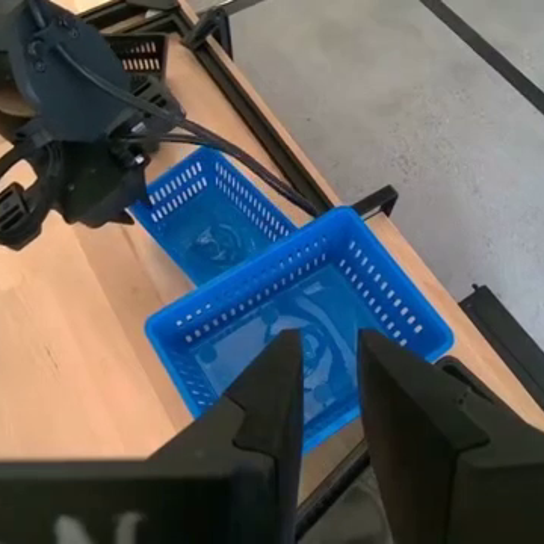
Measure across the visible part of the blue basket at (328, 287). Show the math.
Physical span ≈ 11.6 cm
Opposite edges: (254, 258), (349, 420)
Span in pixels = √((349 - 254)² + (420 - 258)²) = 188 px
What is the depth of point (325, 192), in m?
0.550
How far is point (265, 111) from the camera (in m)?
0.605
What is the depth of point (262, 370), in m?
0.083
